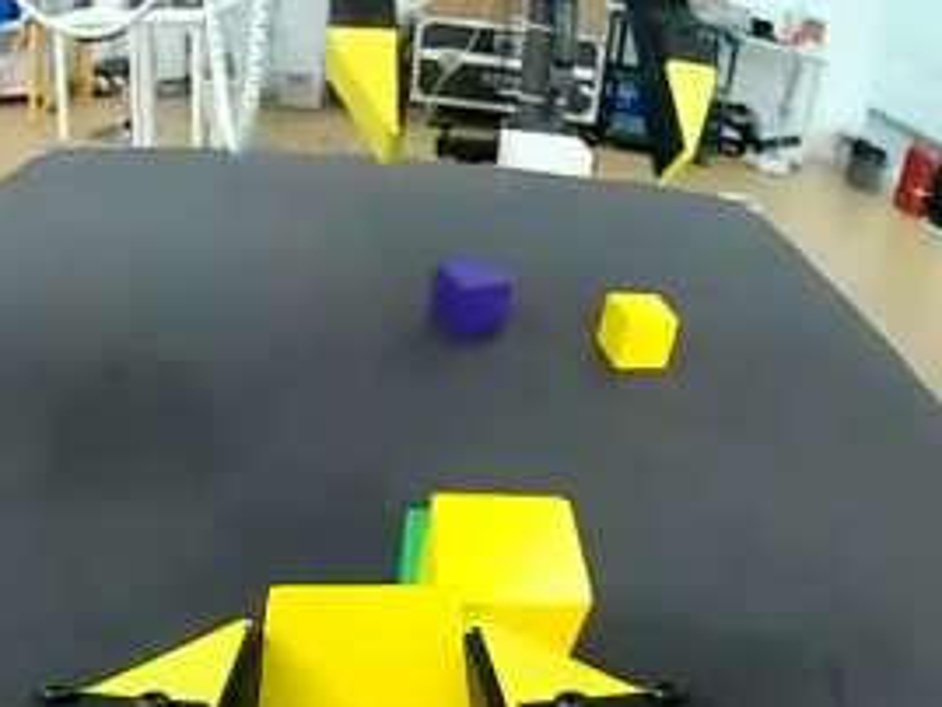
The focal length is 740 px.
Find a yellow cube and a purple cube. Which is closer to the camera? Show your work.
Yellow cube: at (502, 554), depth ≈ 14.0 cm
Purple cube: at (474, 292), depth ≈ 37.4 cm
Depths: 14.0 < 37.4
Closer to the camera: yellow cube
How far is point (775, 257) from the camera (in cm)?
52.8
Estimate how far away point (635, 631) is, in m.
0.228
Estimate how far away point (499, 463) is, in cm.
30.1
